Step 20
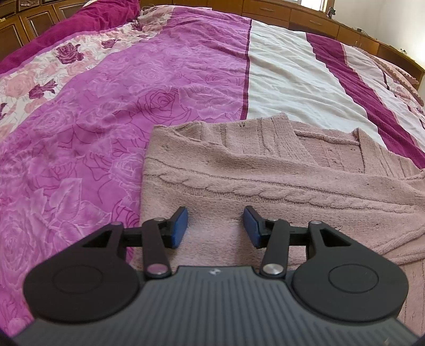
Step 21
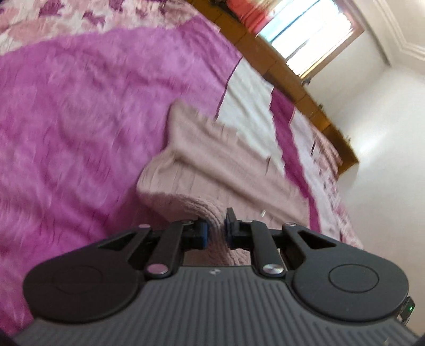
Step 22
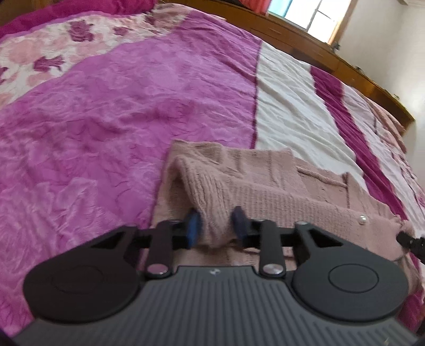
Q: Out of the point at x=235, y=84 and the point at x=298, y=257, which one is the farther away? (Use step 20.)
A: I'd go with the point at x=235, y=84.
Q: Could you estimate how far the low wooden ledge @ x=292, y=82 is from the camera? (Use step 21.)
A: Somewhere near 236.9 cm.
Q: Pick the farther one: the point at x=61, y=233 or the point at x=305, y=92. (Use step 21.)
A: The point at x=305, y=92, it's more distant.
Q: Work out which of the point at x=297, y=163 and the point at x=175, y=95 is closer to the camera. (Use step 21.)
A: That would be the point at x=175, y=95.
